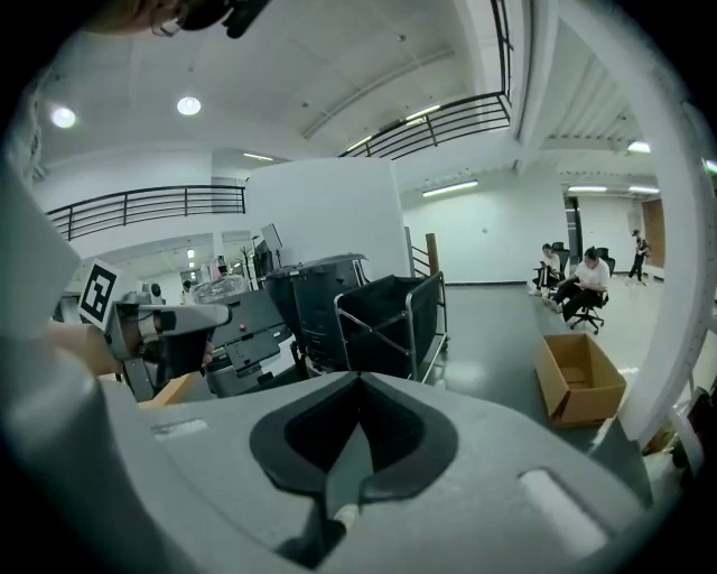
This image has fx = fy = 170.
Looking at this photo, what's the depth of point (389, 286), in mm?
The depth is 1581 millimetres.
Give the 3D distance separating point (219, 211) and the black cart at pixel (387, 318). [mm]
It comes to 4867 millimetres.
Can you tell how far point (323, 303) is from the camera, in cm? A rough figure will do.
About 124 centimetres from the camera.
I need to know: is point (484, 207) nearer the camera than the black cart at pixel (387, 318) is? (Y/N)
N.
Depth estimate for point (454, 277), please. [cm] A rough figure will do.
About 384 centimetres.
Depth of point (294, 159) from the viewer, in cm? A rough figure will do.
Maybe 458 centimetres.
